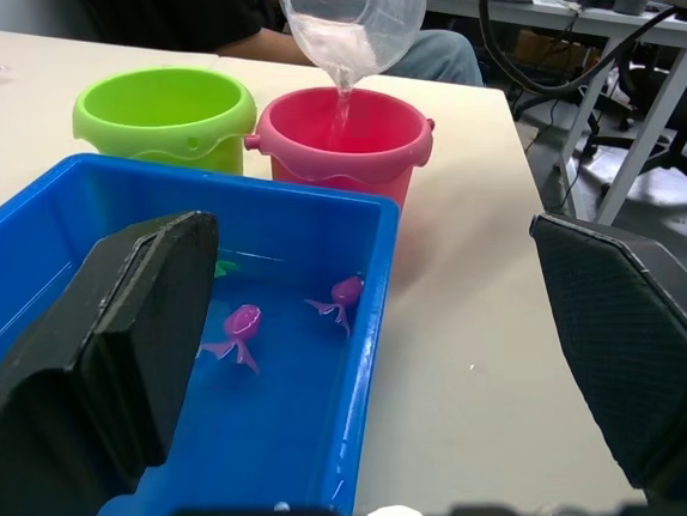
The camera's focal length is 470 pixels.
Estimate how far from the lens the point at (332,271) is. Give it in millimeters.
274 mm.
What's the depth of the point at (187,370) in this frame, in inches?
3.1 in.
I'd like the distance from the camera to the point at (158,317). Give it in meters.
0.065 m.
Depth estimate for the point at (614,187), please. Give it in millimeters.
1232 mm.
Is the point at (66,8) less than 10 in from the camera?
Nope.
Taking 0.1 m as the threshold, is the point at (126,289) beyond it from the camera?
Nope.
